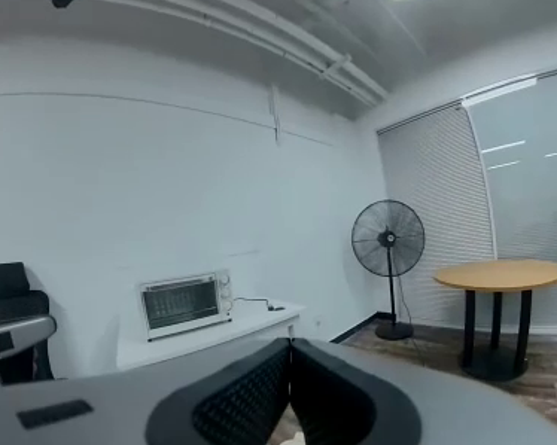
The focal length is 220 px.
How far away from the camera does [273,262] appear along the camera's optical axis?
69.06 inches

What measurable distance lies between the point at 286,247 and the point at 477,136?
6.946ft

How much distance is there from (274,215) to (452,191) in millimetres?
1769

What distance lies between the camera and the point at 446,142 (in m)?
1.885

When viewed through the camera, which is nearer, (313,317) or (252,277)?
(252,277)

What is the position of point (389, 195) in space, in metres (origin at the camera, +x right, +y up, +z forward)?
(1.280, 0.321, 2.419)

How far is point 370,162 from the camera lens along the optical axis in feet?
8.424

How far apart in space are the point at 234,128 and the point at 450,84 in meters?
2.214

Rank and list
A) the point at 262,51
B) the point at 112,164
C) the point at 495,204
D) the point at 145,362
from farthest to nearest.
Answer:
the point at 262,51
the point at 495,204
the point at 112,164
the point at 145,362

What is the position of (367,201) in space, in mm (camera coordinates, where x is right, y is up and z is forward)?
(1080, 262, 2619)

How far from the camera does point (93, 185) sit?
1.103 metres

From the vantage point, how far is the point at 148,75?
134.9cm

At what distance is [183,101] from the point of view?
58.49 inches

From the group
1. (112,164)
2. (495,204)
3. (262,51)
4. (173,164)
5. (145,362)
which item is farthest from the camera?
(262,51)

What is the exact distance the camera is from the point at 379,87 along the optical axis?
217.2 cm

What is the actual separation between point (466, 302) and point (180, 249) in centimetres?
201.7

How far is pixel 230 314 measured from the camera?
101.7cm

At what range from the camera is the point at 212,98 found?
163.1cm

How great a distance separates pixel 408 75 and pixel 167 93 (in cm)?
248.6

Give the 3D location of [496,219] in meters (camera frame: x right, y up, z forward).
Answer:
(1.988, 0.050, 1.537)

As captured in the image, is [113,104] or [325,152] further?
[325,152]

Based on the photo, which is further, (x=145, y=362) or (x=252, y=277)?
(x=252, y=277)

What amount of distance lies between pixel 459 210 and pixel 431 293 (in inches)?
36.69
